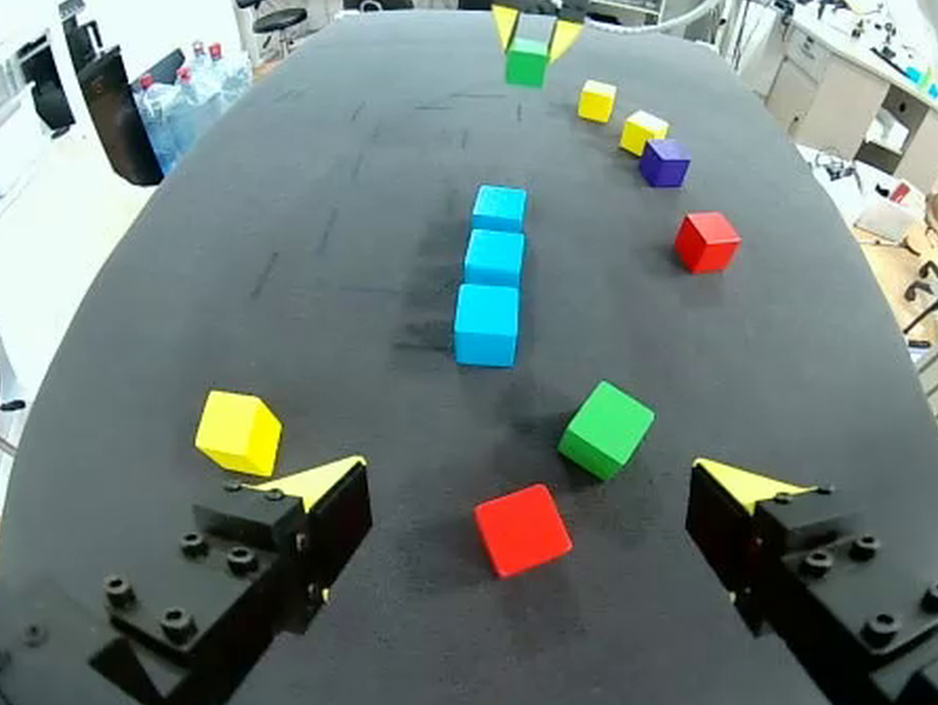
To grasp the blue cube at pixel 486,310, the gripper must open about 2.9 cm.
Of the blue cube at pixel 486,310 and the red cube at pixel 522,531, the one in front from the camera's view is the red cube.
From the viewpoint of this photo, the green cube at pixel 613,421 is 18.6 cm away.
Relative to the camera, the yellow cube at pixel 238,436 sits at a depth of 16.0 cm.
